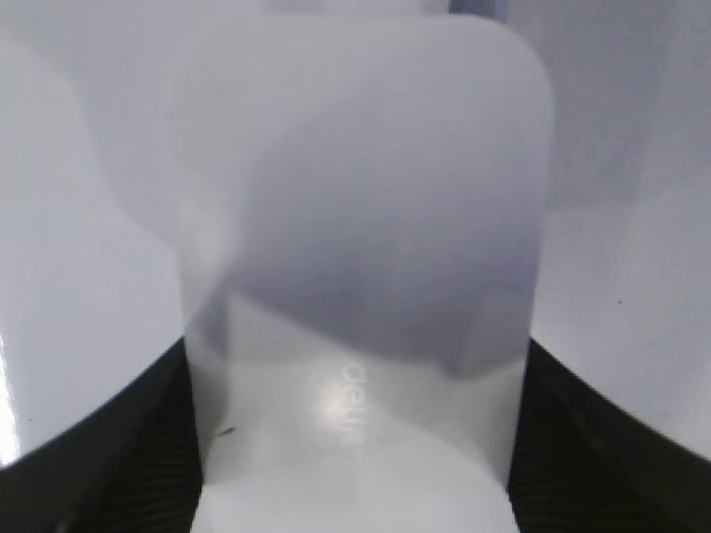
Euclidean distance the surface at x=164, y=449 to the surface at x=333, y=119: 59 mm
real distance the surface at x=440, y=211 to the eraser near x=361, y=279: 17 mm
Euclidean distance the surface at x=488, y=308 to the surface at x=131, y=112: 147 mm
the eraser near x=361, y=279 distance from lens: 92 mm
distance camera to the surface at x=333, y=119: 84 mm
camera range to the surface at x=440, y=211: 88 mm
estimated 3D distance, the surface at x=677, y=255 to the surface at x=666, y=197: 26 mm
